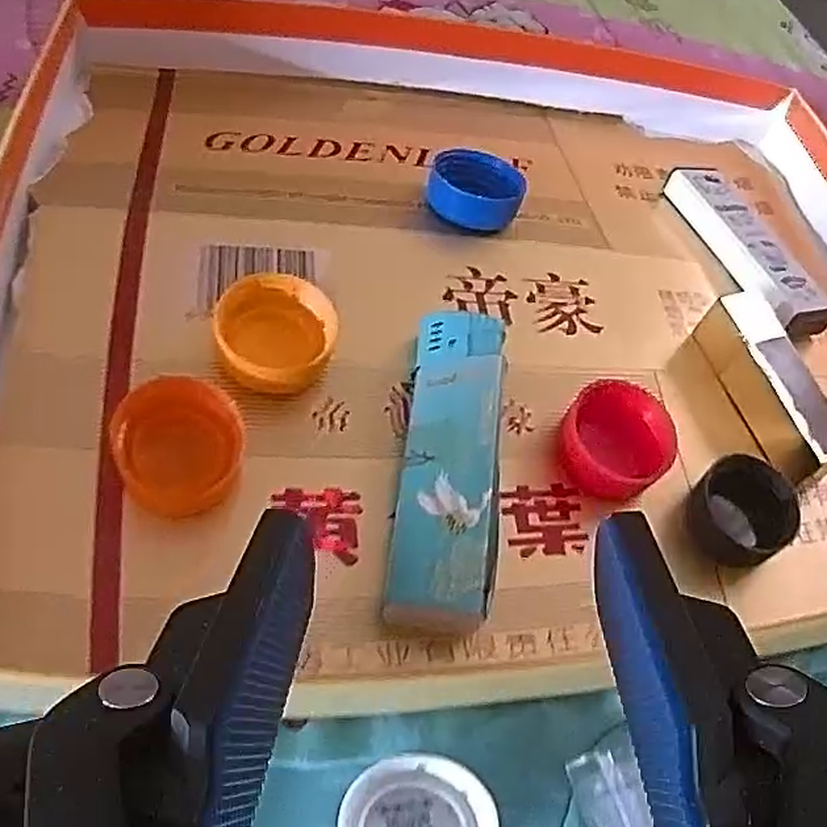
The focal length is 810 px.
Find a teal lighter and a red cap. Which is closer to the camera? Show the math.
Teal lighter: at (442, 550), depth ~ 16.8 cm
Red cap: at (617, 438), depth ~ 21.1 cm
Comparison: 16.8 < 21.1
Closer: teal lighter
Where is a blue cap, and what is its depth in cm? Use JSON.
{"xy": [471, 188], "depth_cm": 26.1}
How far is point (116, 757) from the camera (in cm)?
6.5
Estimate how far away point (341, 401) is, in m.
0.20
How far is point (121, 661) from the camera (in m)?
0.14
